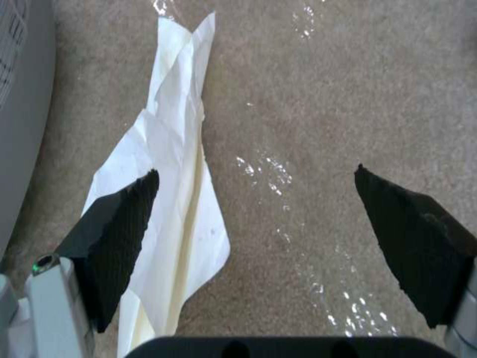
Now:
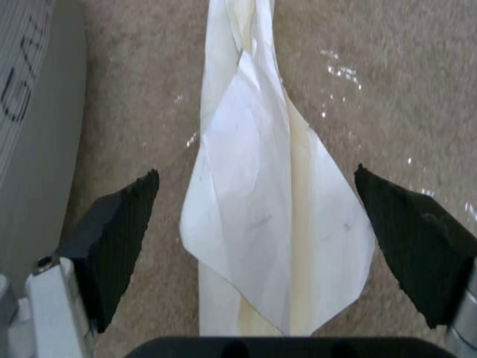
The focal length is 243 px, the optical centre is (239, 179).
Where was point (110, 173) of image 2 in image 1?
[65, 178]
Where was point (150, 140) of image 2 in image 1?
[100, 155]
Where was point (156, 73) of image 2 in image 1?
[114, 98]
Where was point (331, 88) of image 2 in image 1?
[245, 134]
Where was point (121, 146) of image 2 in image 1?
[77, 157]
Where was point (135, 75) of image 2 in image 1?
[96, 97]
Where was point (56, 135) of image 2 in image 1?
[17, 150]
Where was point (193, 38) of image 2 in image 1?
[147, 71]
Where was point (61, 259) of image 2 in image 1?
on the gripper
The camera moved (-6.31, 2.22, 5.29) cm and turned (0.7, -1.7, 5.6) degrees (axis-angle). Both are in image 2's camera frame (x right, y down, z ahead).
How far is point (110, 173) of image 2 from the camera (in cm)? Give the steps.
In image 1: (65, 178)
Lens distortion: small
Without the rotation = (65, 178) rotated by (-0.7, 1.7, -5.6) degrees = (76, 197)
Disparity in x = 76 - 110 = -34 px
Pixels from centre = 76 - 239 = -163 px
Depth = (focal length * move right - pixels from centre * move ahead) / disparity = (243 * (-6.31) - (-163) * 5.29) / (-34) = (-1533.33 - (-862.27)) / (-34) = -671.06 / (-34) = 19.7 cm
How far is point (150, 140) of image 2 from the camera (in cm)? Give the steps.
In image 1: (100, 155)
Lens distortion: small, but non-square pixels can throw off triangulation
Estimated depth ~ 20.1 cm
